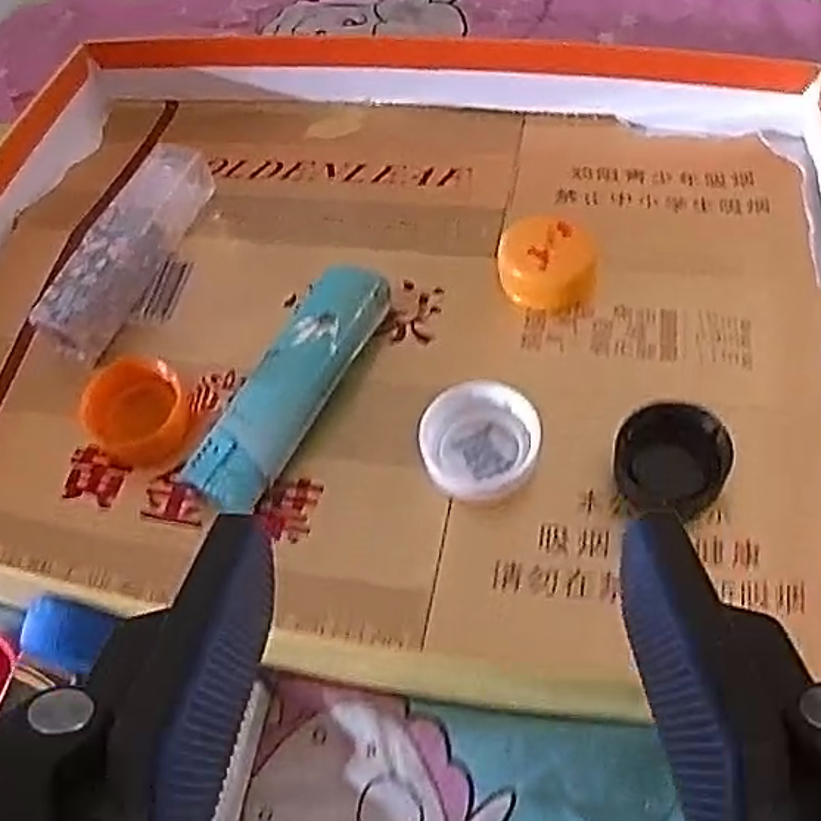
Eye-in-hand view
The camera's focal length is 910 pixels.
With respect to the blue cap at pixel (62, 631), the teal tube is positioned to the right in the frame.
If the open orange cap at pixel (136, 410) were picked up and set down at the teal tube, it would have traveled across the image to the right.
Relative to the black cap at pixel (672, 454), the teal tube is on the left in the image.
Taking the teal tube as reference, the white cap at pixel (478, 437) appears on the right side in the photo.
